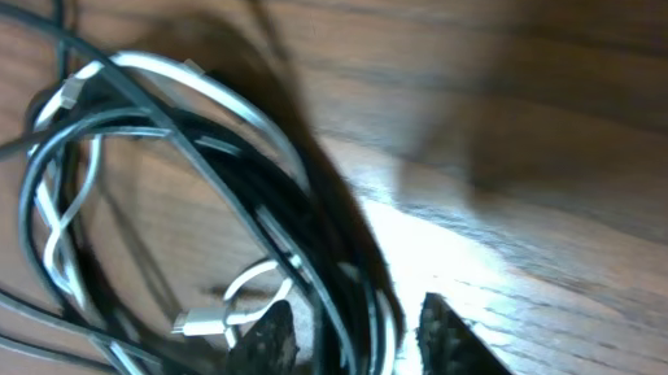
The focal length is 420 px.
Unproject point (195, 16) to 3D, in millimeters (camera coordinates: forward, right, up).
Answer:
(132, -43, 53)

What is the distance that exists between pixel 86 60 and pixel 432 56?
126 mm

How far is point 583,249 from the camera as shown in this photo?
106mm

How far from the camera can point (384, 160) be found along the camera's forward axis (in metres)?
0.120

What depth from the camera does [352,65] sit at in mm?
116

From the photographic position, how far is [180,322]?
17.7 cm

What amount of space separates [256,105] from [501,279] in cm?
8.9

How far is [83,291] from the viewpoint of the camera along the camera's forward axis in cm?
19.0

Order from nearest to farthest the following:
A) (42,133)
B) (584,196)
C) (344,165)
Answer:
(584,196) → (344,165) → (42,133)

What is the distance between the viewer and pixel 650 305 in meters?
0.103

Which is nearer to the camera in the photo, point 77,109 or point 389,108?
point 389,108

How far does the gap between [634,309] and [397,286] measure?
6.3cm

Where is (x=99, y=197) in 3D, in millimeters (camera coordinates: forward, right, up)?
(177, -98, -4)

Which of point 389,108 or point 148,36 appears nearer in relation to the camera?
point 389,108

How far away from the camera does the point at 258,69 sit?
128 mm

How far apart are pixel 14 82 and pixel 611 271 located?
225mm

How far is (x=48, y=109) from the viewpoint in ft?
0.530

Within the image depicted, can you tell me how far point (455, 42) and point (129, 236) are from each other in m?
0.149

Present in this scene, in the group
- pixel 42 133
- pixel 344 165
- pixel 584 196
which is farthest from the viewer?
pixel 42 133

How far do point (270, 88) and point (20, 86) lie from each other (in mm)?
121

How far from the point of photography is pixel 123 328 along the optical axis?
197 millimetres

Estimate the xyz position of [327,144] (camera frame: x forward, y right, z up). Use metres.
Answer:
(0.126, -0.002, 0.013)

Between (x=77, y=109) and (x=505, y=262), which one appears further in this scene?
(x=77, y=109)
